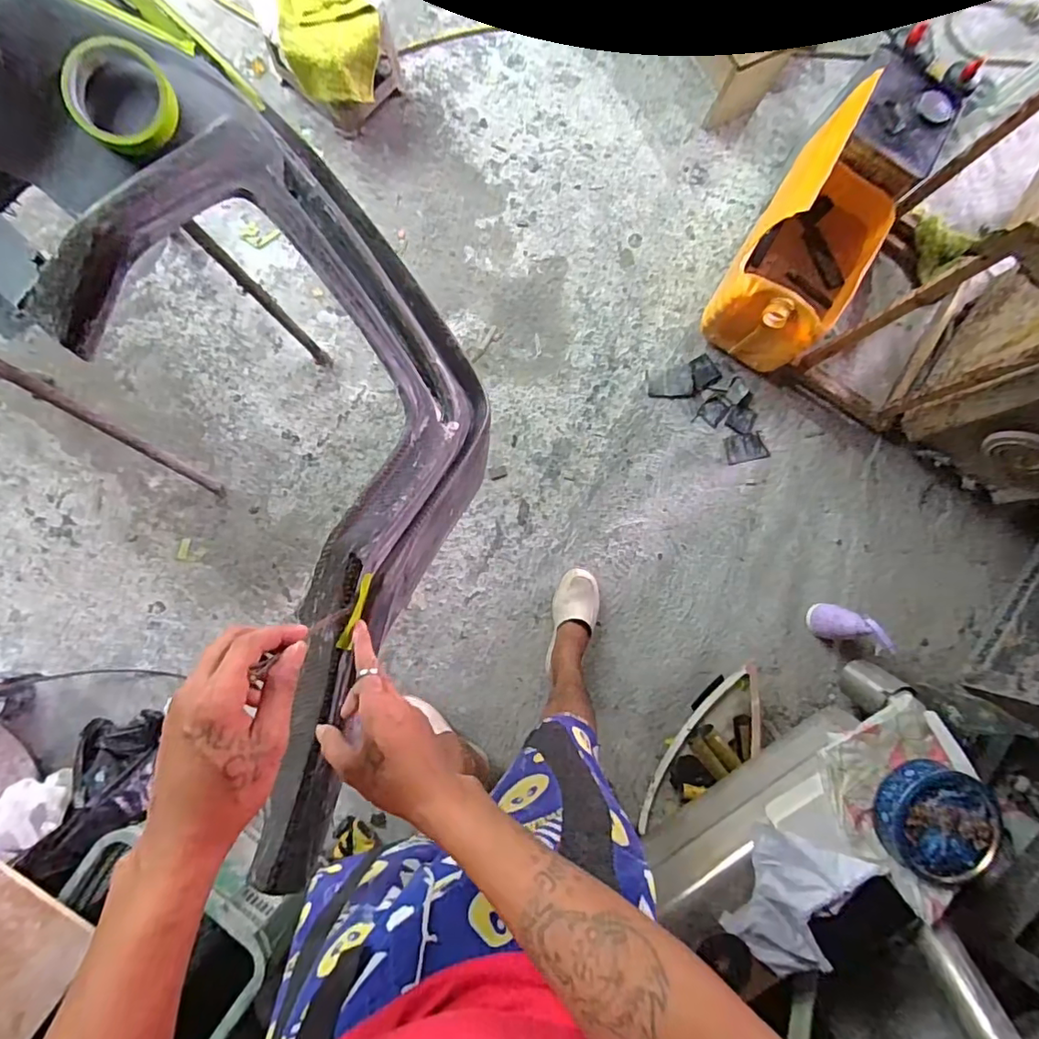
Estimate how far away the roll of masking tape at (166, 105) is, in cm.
49.6
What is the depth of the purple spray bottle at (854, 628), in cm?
122.4
